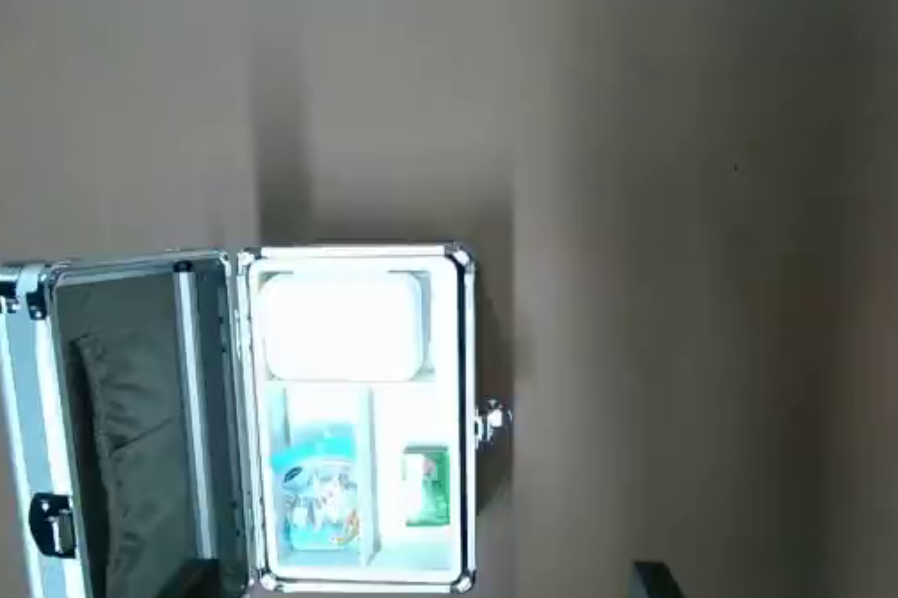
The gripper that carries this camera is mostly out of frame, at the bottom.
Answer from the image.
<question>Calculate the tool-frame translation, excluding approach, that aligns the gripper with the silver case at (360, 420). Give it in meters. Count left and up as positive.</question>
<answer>[0.078, -0.050]</answer>
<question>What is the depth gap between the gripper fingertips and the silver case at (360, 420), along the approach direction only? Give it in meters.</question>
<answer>0.359</answer>
